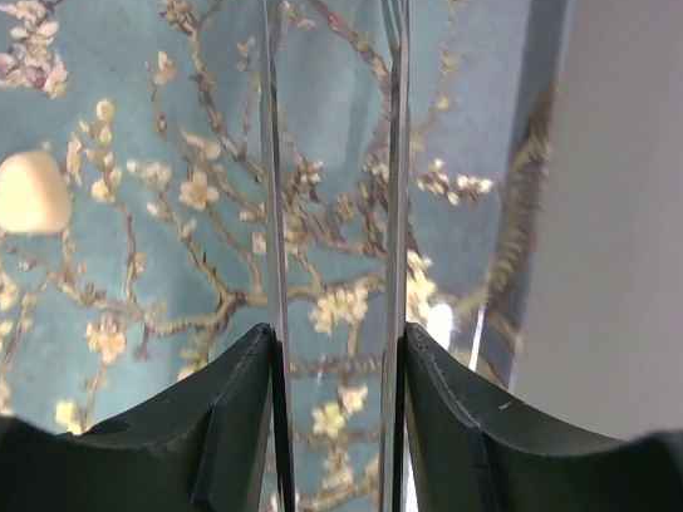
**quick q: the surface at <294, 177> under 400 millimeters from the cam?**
Yes

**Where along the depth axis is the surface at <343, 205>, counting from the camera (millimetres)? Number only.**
210

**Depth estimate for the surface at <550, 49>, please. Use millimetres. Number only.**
217

